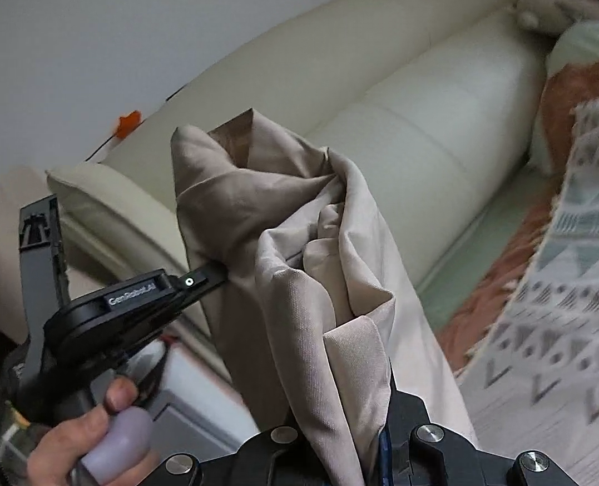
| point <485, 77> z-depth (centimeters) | 69 |
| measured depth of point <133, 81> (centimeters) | 65 |
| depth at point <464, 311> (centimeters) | 51 |
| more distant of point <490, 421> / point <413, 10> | point <413, 10> |
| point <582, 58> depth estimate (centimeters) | 55 |
